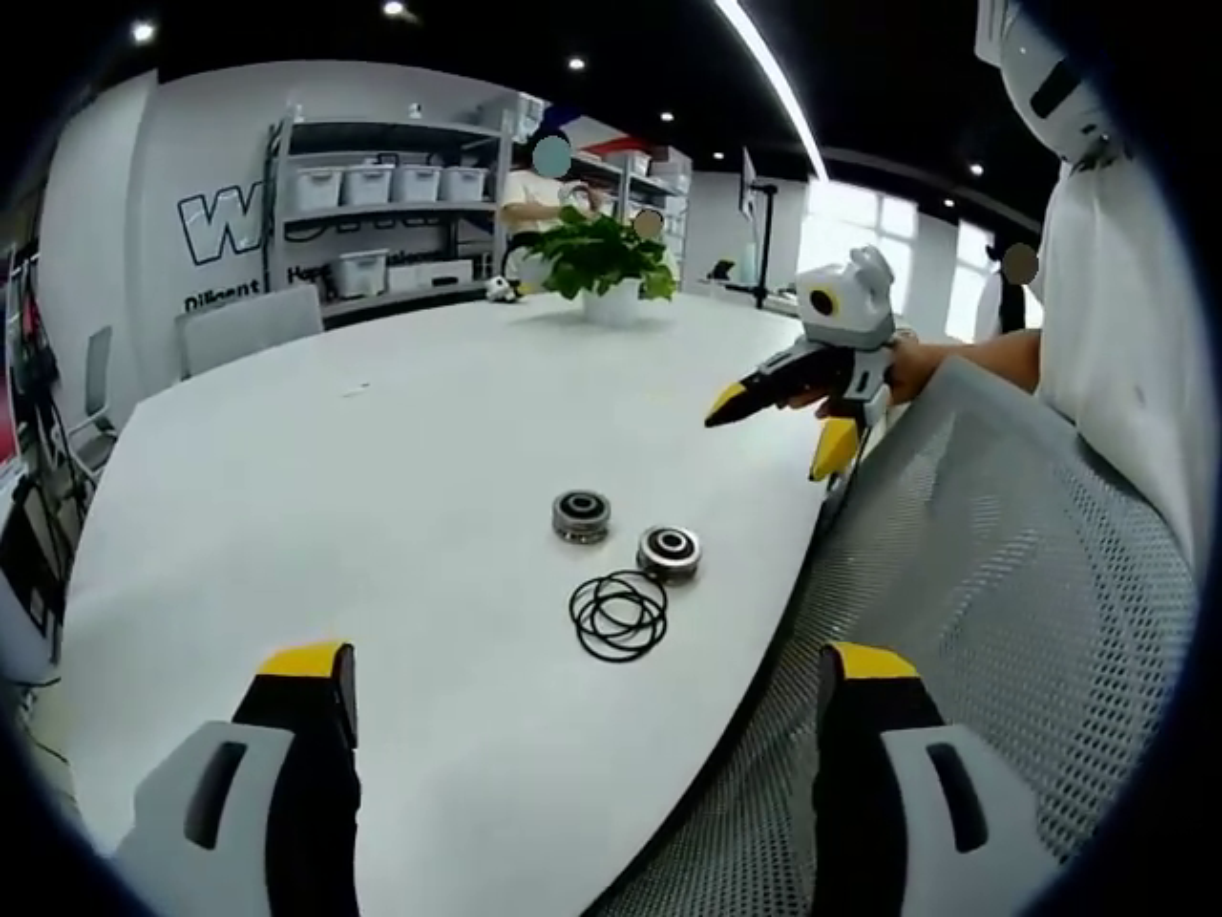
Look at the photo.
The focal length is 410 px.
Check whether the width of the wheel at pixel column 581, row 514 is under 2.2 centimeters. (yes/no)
no
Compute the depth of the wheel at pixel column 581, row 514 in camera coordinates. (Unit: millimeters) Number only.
279
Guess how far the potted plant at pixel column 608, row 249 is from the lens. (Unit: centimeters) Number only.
85.3
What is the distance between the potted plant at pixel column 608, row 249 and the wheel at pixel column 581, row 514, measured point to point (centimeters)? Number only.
79.3
